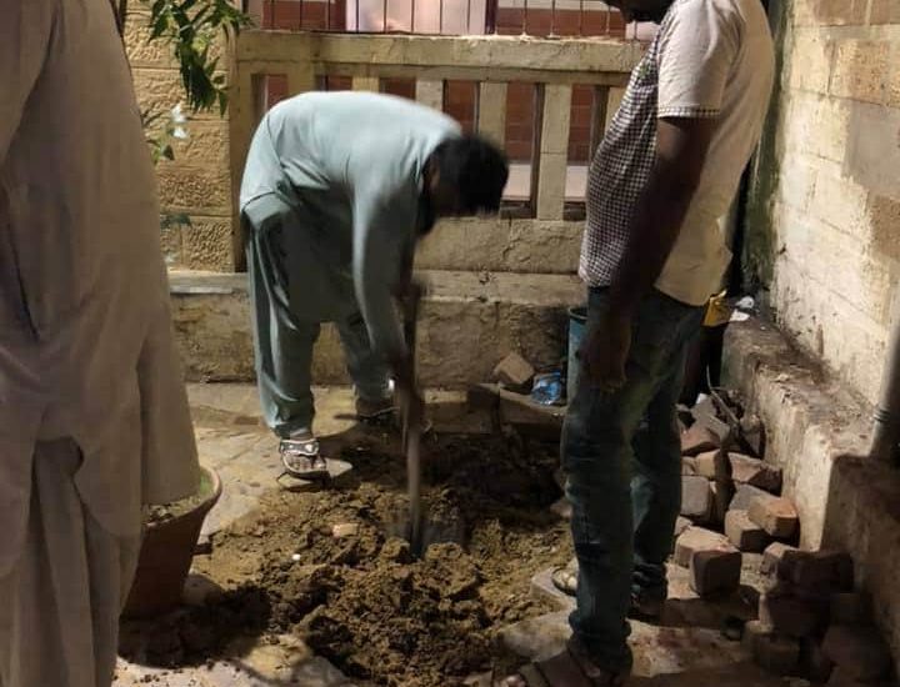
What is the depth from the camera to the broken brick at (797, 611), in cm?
256.6
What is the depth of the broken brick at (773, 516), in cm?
307.4
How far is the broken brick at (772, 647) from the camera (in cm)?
253.7
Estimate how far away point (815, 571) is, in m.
2.607
